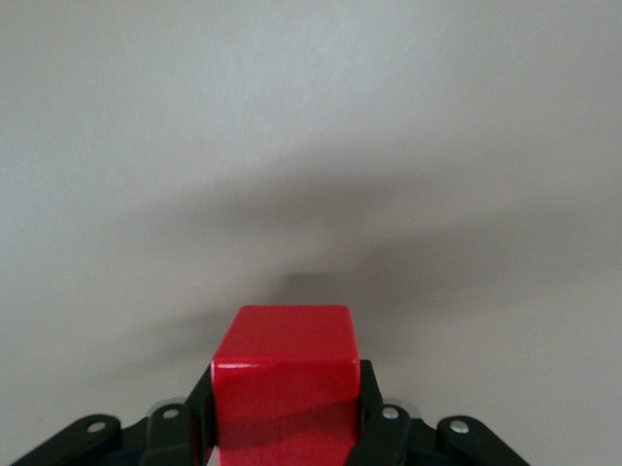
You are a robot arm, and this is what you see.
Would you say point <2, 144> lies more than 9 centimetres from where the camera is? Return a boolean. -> true
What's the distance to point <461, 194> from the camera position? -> about 21.2 centimetres
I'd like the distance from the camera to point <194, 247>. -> about 21.7 centimetres
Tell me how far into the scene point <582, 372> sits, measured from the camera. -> about 24.3 centimetres
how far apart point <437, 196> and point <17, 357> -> about 27.4 centimetres
